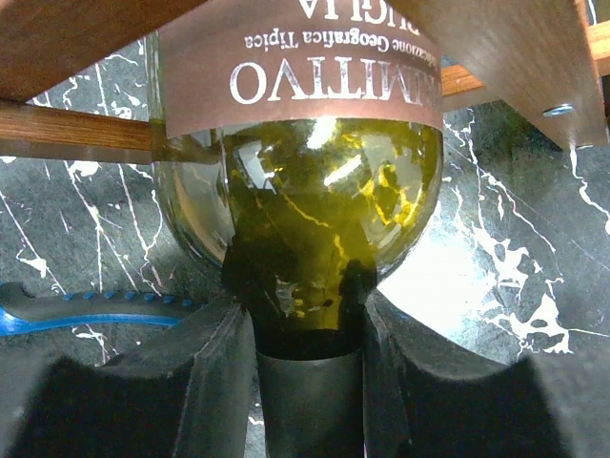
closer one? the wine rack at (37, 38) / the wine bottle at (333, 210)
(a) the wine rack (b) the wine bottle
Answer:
a
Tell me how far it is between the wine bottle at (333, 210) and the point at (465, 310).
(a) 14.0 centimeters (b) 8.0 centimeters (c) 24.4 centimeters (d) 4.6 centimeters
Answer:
a
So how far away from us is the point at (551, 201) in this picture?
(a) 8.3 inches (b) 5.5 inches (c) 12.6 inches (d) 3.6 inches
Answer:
a
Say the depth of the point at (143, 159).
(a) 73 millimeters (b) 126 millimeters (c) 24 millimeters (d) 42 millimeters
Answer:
b
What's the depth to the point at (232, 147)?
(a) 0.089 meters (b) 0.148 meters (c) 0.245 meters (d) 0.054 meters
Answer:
a
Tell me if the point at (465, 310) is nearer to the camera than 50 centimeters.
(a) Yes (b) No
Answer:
a
